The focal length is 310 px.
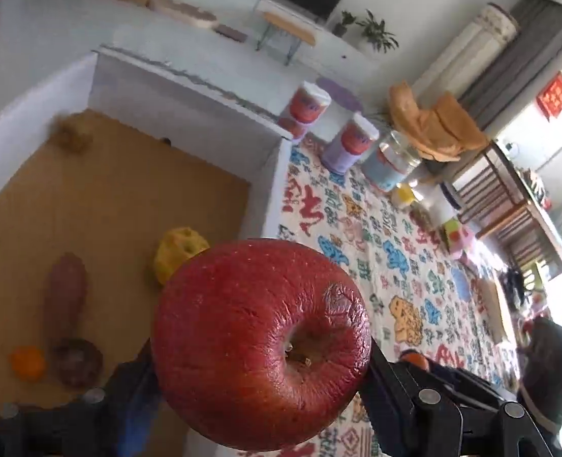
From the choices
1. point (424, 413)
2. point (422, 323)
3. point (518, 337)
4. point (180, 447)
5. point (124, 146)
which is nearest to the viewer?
point (424, 413)

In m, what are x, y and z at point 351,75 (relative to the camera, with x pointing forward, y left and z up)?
(2.640, -0.670, 1.426)

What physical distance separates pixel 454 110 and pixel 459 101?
35.5cm

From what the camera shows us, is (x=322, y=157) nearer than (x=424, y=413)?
No

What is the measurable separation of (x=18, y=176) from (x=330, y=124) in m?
2.015

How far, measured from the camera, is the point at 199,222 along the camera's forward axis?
38.2cm

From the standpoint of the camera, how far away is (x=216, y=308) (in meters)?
0.079

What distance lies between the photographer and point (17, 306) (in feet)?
0.687

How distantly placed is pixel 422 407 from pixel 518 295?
129.1 centimetres

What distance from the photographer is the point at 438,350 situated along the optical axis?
1.654 ft

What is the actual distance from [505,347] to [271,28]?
2705 millimetres

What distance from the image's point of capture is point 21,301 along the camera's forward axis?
21.4 cm

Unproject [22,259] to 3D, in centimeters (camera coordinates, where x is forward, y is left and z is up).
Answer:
(23.5, 25.8, -2.6)

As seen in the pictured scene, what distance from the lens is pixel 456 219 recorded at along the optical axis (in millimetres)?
747

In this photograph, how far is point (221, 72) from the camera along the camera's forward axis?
1.802 metres

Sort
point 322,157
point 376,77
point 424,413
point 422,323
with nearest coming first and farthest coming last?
point 424,413, point 422,323, point 322,157, point 376,77

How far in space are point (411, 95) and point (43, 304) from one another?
8.097 feet

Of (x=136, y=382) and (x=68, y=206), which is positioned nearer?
(x=136, y=382)

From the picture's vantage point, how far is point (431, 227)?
721 mm

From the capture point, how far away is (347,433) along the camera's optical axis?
32.1 cm

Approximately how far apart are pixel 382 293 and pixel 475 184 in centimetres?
233.2

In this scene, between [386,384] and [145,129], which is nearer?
[386,384]

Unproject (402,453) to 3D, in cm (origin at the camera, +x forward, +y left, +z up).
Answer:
(6.0, -3.2, -5.6)
